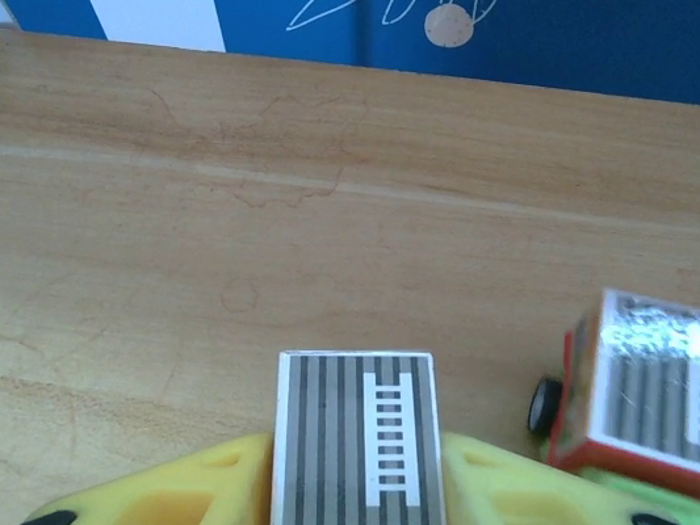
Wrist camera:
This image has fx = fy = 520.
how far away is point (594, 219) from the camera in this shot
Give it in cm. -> 14.5 centimetres
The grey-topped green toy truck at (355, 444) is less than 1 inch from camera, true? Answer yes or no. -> no
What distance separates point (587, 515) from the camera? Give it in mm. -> 63 millimetres
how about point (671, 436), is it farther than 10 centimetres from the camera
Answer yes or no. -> no
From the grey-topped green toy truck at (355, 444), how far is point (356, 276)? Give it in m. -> 0.063 metres
